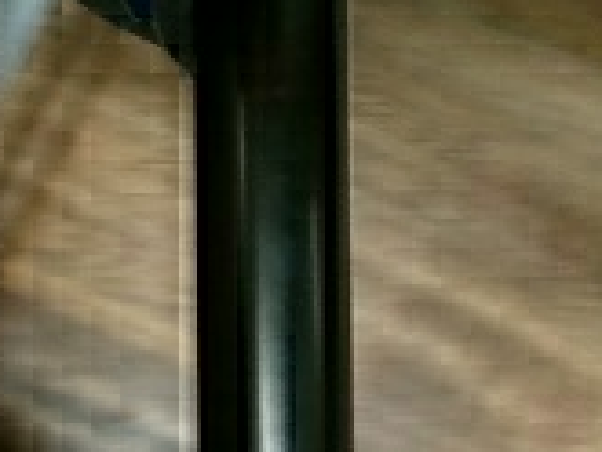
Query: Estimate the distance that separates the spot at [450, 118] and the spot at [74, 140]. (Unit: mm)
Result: About 73 millimetres
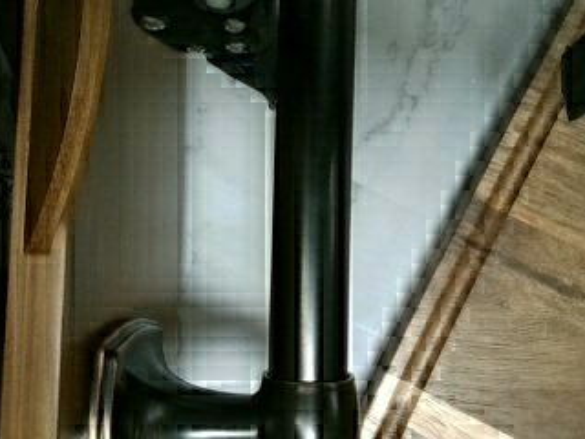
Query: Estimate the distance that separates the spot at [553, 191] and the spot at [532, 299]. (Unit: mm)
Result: About 41 millimetres
